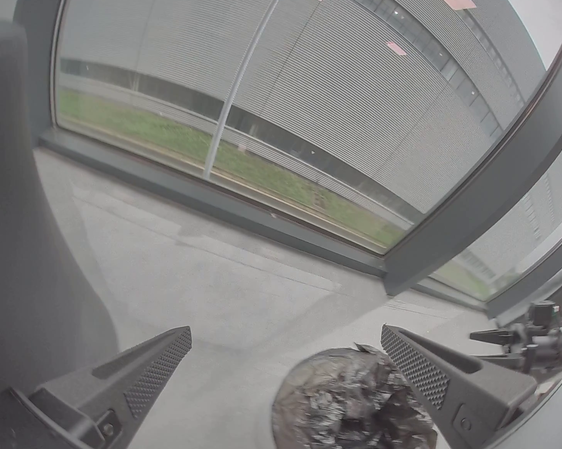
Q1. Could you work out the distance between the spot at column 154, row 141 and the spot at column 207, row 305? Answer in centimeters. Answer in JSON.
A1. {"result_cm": 47.7}

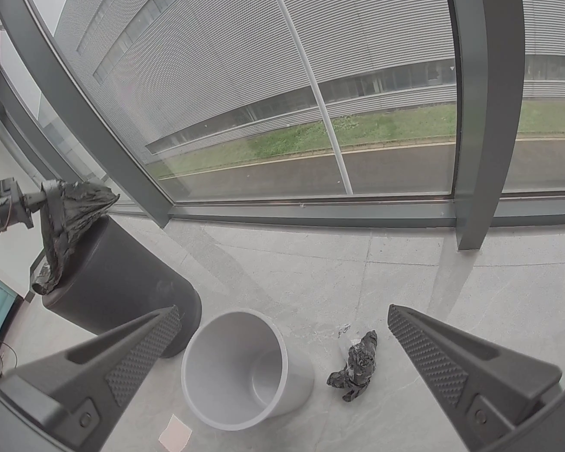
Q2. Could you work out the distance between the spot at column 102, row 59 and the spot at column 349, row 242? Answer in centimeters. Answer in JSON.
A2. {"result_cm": 115.7}

